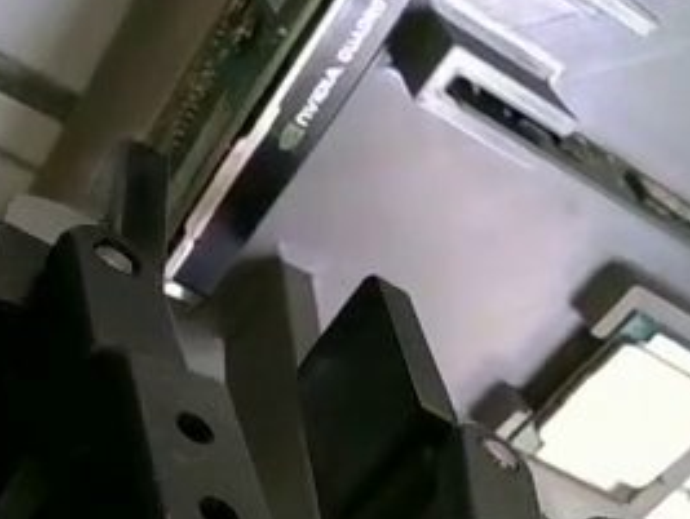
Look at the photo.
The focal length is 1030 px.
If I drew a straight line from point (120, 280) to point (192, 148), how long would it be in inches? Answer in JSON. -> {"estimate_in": 3.2}
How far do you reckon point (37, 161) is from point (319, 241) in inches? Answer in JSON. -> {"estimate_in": 2.9}
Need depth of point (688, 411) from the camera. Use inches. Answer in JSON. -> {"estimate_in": 11.5}
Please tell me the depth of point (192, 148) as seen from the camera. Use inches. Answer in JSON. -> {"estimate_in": 7.3}
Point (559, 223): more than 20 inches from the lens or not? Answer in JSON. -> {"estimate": false}
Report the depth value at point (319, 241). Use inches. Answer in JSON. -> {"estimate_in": 10.5}
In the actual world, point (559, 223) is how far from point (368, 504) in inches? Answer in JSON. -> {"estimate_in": 6.2}
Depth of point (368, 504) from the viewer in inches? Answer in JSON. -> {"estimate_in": 5.1}
